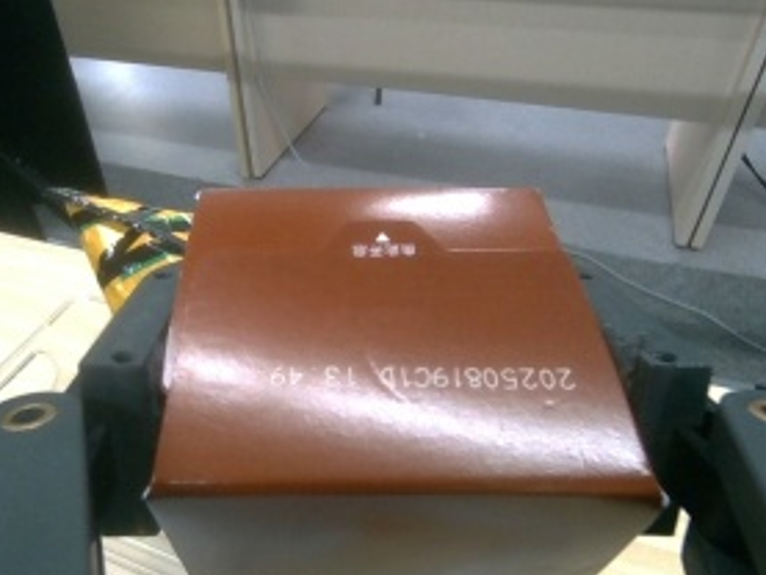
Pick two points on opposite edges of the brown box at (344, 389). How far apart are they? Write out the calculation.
True size ≈ 5.5 cm
Edges: (164, 389), (623, 389)
Apparent size = 623 − 164 = 459 px
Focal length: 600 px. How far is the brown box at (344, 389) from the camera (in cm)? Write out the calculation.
Depth = focal length × true size ÷ apparent size = 600 × 5.5 ÷ 459 = 7.2 cm
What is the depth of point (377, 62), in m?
1.523
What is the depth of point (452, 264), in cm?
8.6
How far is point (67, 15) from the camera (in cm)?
171.4
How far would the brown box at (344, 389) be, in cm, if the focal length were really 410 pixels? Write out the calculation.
Depth = focal length × true size ÷ apparent size = 410 × 5.5 ÷ 459 = 4.9 cm
